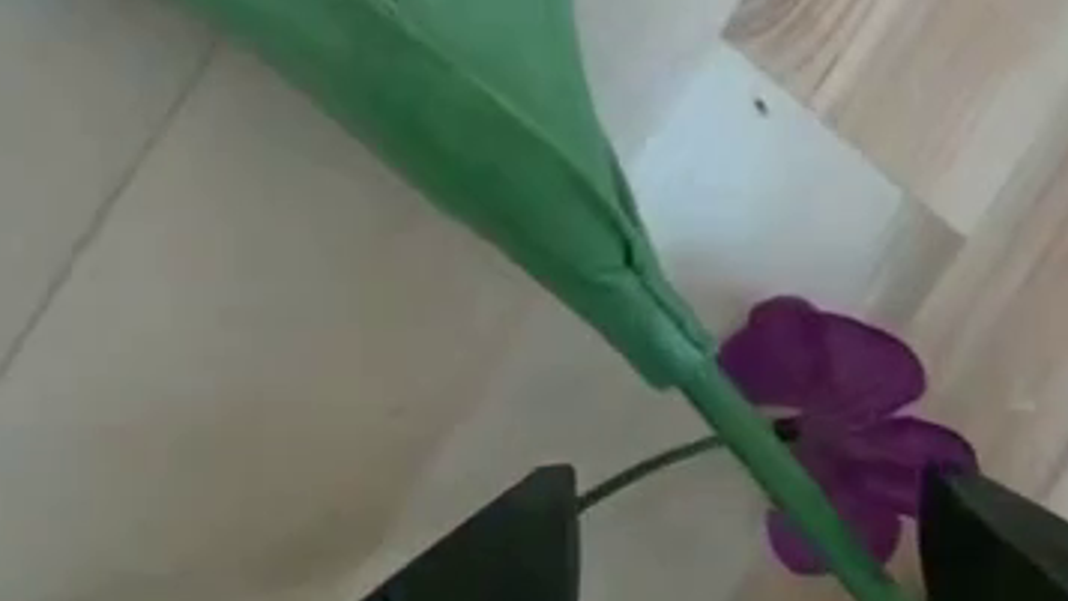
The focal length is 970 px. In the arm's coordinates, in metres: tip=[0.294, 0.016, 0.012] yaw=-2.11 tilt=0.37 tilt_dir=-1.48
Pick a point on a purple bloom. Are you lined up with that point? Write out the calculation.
Purple bloom: pixel (842, 414)
Going straight down, the gripper lands at: (698, 467)
Offset right in the picture ~ 0.018 m
Offset up in the picture ~ 0.006 m
Picture right, in the arm's axes = (cos(yaw), sin(yaw)) = (cos(-2.11), sin(-2.11)) = (-0.513, -0.858)
Picture up, in the arm's axes = (-sin(yaw), cos(yaw)) = (0.858, -0.513)
Move = offset right * picture right + offset up * picture up = 0.018 * (-0.513, -0.858) + 0.006 * (0.858, -0.513) = (-0.004, -0.019) m
Goal = tip + move = (0.294, 0.016) + (-0.004, -0.019) = (0.290, -0.003) m
Distance to move = sqrt((-0.004)**2 + (-0.019)**2) = 0.019 m
Lined up (within 0.02 m)? 0.019 < 0.02, so yes
